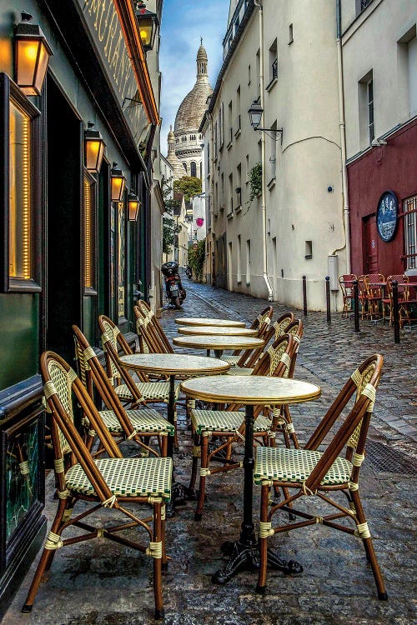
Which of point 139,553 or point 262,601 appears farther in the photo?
point 139,553

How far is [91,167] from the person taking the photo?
5324 mm

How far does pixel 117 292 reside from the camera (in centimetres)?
744

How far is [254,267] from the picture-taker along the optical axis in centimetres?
2439

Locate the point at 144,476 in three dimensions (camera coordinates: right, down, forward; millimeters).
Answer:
(-272, 699, 2715)

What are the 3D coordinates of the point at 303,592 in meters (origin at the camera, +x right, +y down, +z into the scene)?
(0.39, 1.16, 2.62)

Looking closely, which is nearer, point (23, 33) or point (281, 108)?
point (23, 33)

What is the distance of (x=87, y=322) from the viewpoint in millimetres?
5395

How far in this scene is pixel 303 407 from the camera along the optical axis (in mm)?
6258

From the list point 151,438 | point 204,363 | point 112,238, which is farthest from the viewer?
point 112,238

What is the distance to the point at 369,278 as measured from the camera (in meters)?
14.7

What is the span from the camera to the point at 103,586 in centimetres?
266

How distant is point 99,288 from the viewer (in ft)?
21.2

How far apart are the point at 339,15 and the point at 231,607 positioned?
18012 mm

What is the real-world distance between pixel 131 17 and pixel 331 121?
39.8ft

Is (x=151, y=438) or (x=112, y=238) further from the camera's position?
(x=112, y=238)

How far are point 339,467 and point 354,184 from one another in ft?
49.8

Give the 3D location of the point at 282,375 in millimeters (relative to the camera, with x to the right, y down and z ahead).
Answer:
(414, 353, 3572)

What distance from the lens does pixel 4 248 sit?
2557 mm

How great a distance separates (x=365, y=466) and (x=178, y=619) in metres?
2.30

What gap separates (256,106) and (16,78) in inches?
665

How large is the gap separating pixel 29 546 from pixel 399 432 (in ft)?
11.0

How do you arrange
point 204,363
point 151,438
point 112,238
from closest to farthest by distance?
point 204,363 < point 151,438 < point 112,238
